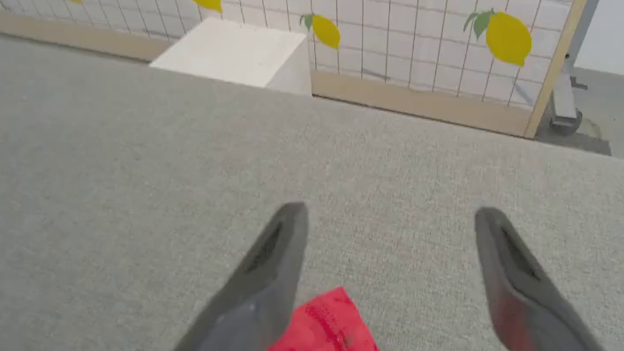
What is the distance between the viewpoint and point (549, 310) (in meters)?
0.07

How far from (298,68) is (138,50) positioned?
0.44 meters

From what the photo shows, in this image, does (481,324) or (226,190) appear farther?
(226,190)

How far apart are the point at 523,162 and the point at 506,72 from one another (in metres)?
0.54

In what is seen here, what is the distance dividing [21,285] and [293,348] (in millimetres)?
143

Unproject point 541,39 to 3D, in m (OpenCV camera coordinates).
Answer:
(0.385, -0.230, 0.686)

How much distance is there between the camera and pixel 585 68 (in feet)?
2.80

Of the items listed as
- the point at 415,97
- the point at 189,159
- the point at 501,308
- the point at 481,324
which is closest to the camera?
the point at 501,308

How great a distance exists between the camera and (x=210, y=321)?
0.08m

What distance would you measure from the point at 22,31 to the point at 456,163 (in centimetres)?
128.0

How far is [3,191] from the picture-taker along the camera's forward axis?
28.6 centimetres

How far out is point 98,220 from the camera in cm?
26.3

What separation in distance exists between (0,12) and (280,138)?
3.952 feet

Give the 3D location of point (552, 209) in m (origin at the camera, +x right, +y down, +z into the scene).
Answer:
(0.148, 0.021, 0.250)

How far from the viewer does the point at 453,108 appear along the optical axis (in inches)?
33.39

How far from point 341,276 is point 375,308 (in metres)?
0.03

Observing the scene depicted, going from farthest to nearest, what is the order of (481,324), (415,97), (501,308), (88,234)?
(415,97), (88,234), (481,324), (501,308)

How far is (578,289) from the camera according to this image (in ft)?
0.68

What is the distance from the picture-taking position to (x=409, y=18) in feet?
2.50

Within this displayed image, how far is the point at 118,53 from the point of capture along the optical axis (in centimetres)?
111.8

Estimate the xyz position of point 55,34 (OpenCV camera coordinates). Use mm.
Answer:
(-629, -348, 1161)

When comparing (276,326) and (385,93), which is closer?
(276,326)
